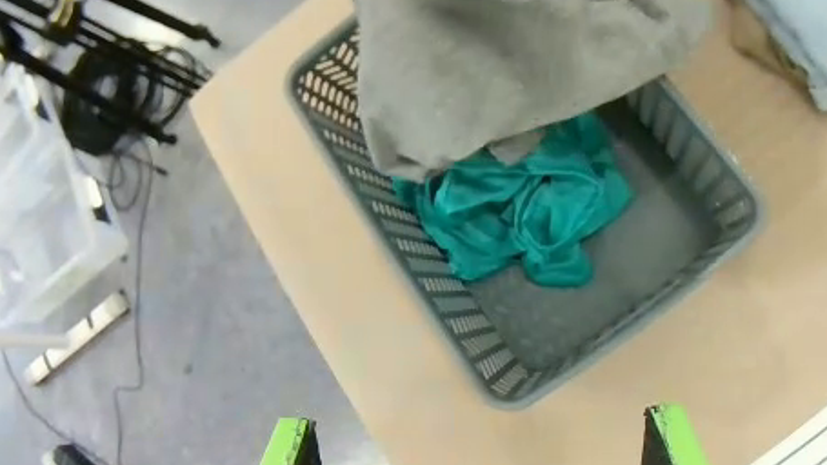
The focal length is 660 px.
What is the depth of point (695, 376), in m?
0.502
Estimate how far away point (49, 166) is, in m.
1.500
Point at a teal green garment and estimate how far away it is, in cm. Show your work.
Position in the image: (533, 211)
Opposite edges: (444, 248), (626, 184)
Size in pixels = √((626 - 444)² + (248 - 184)²) = 193 px
Physical size ≈ 15.4 cm
Depth = focal length × physical size / size in pixels = 660 × 15.4 / 193 = 52.7 cm
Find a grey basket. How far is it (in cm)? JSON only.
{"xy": [520, 335], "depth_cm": 53.7}
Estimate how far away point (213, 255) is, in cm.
153.1
